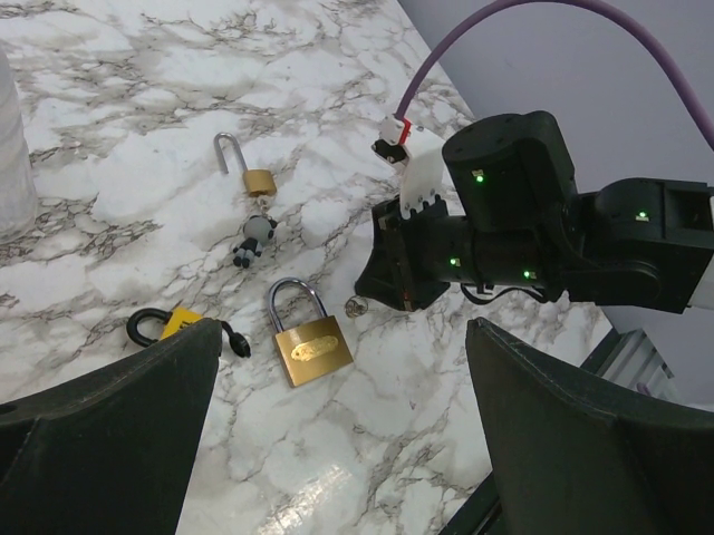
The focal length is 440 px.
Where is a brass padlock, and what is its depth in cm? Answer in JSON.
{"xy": [314, 348], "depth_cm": 40.4}
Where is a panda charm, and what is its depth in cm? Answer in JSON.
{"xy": [259, 231], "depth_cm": 41.9}
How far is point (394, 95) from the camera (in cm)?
64.9
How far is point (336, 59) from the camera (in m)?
0.61
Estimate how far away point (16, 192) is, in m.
0.30
